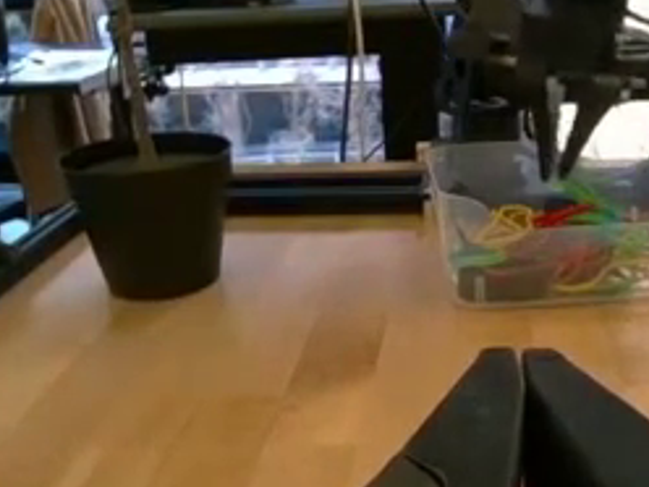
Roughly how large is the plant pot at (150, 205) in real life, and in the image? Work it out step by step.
True size ≈ 9.7 cm
Opposite edges: (79, 216), (223, 216)
Size in pixels = 223 − 79 = 144 px
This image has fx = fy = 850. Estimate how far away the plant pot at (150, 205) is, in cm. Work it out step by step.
Distance = focal length × true size / size in pixels = 850 × 9.7 / 144 = 57.3 cm
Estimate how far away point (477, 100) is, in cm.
71.4
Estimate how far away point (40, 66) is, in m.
2.046
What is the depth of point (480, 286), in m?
0.570
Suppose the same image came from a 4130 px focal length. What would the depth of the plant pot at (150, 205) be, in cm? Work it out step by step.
Distance = focal length × true size / size in pixels = 4130 × 9.7 / 144 = 278.2 cm
